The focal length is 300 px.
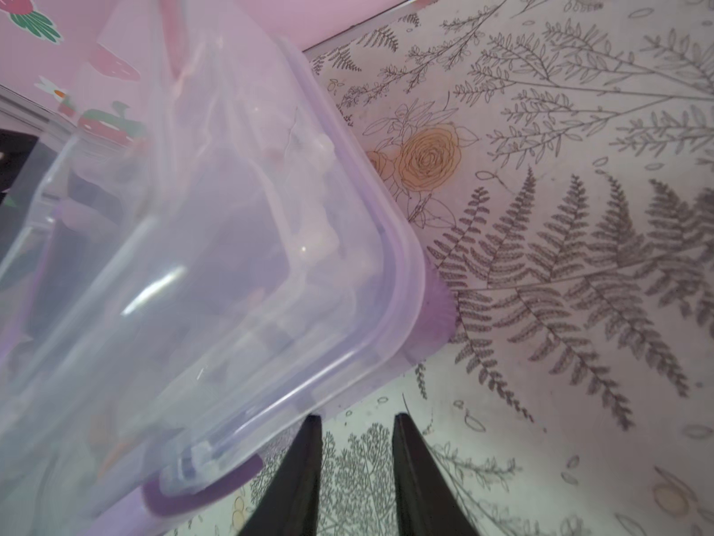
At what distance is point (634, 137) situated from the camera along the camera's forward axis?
0.123 m

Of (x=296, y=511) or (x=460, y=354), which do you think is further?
(x=460, y=354)

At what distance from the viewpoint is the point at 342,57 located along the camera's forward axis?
0.239 meters

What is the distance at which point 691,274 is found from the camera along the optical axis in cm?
10.5

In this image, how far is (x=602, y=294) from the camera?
11.6cm

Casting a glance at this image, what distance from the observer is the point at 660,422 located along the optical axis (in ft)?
0.329

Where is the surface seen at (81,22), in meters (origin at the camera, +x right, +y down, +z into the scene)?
(-0.312, -0.260, 0.332)

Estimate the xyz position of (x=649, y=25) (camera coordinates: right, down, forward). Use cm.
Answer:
(12.9, -10.0, 13.0)

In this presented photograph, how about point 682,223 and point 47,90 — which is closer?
point 682,223

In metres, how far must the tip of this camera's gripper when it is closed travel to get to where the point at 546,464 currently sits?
0.076

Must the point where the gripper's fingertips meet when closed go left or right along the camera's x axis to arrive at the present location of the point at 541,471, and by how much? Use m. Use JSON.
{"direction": "right", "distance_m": 0.070}

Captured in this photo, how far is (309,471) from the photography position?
0.073 m

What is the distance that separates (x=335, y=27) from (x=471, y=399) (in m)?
0.304

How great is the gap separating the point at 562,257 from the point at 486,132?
73 mm

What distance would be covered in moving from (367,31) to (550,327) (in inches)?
9.39

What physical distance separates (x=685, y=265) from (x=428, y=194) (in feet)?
0.345

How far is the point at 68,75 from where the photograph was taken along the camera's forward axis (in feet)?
1.375

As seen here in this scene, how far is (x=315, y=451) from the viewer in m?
0.084

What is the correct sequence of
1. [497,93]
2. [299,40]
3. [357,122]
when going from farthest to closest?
[299,40], [357,122], [497,93]

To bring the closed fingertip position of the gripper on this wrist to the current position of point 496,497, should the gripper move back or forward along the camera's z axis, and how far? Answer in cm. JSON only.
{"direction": "forward", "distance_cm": 2.3}

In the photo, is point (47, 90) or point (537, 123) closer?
point (537, 123)

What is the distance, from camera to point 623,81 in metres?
0.130

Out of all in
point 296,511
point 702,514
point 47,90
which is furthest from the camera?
point 47,90

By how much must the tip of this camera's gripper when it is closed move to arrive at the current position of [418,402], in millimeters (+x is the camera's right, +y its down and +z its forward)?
(30, 11, 47)

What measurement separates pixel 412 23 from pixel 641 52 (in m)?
0.137

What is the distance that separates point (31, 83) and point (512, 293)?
0.707 metres

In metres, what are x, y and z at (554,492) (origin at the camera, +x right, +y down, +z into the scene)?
(0.071, 0.076, 0.110)
